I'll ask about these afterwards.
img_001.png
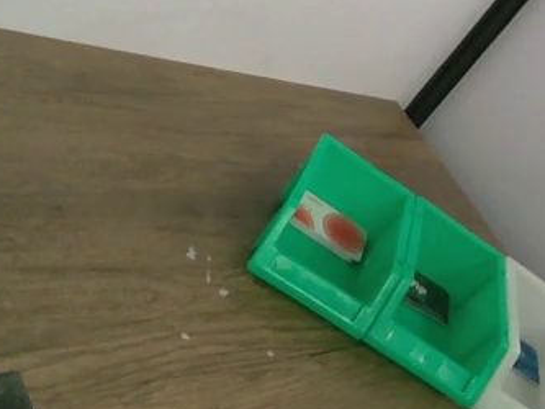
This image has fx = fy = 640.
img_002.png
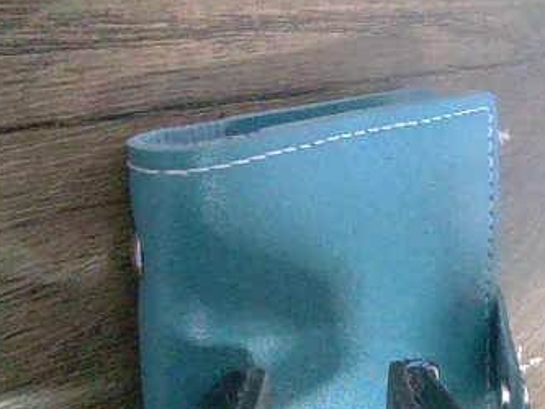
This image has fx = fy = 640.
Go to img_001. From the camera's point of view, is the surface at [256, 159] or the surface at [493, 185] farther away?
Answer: the surface at [493, 185]
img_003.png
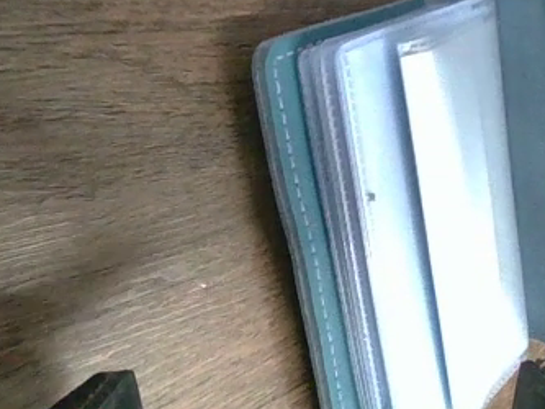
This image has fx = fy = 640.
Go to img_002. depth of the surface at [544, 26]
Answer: 0.185 m
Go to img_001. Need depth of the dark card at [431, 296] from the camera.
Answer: 0.695 m
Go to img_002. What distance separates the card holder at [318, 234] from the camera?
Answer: 0.095 m
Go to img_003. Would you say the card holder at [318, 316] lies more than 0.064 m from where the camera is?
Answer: yes
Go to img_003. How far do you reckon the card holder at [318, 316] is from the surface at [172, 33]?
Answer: 0.061 m
